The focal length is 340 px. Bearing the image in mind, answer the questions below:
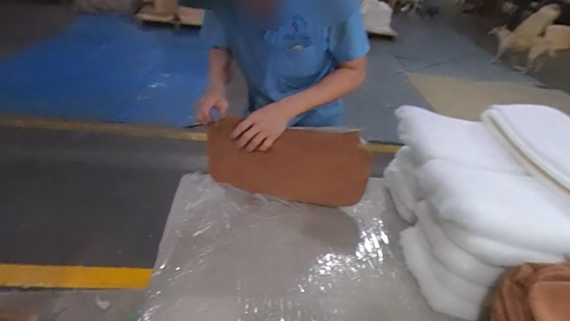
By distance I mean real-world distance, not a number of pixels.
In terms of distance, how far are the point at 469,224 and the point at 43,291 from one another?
1.683m

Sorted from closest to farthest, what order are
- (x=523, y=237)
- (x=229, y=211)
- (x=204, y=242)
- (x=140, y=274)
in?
(x=523, y=237) → (x=204, y=242) → (x=229, y=211) → (x=140, y=274)

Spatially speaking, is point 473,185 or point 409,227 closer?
point 473,185

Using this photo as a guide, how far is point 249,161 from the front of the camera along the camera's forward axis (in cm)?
93.9

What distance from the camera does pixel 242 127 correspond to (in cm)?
86.5

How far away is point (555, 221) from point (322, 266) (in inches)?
18.89

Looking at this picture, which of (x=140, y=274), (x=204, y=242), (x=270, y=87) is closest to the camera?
(x=204, y=242)

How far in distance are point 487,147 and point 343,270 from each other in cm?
47.5

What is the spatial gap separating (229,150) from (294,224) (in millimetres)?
270

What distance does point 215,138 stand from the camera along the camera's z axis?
913mm

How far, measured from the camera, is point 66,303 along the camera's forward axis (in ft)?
4.727

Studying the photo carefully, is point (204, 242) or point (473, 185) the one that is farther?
point (204, 242)

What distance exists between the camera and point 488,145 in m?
0.855

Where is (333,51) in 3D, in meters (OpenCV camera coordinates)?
(0.132, -0.295, 0.915)

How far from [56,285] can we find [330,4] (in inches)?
62.82

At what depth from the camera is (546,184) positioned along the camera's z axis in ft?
2.494

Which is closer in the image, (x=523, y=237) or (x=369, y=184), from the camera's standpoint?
(x=523, y=237)

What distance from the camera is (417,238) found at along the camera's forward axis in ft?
2.757

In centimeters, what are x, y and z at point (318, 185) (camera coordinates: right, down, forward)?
(9.3, 7.0, 95.1)

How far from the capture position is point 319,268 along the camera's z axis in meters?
0.824

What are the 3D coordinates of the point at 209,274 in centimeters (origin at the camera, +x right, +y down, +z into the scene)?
(-17.0, 25.5, 76.0)

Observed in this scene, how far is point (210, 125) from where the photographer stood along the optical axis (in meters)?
0.893

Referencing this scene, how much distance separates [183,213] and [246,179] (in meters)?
0.198
